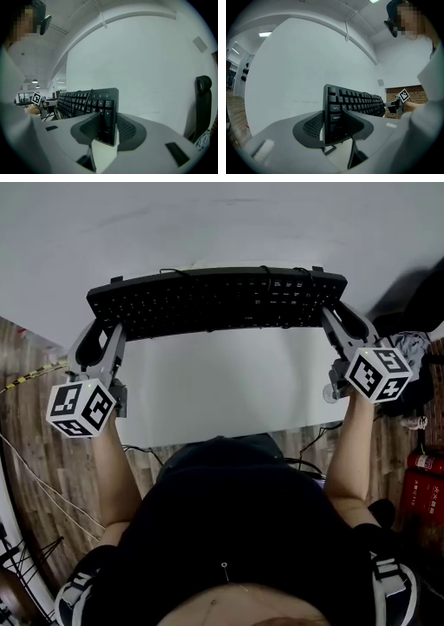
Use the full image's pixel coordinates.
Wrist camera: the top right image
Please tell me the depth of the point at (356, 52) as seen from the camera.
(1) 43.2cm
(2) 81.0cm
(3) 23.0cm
(2)
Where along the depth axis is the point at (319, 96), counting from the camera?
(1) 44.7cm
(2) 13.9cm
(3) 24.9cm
(1)
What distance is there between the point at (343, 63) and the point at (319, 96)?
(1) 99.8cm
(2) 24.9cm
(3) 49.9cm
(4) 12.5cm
(3)
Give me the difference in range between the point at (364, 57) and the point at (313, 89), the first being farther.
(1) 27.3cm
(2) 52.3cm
(2)
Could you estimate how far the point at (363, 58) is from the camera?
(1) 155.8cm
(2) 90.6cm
(2)
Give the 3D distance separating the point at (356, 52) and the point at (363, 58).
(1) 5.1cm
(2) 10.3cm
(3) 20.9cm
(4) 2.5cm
(3)
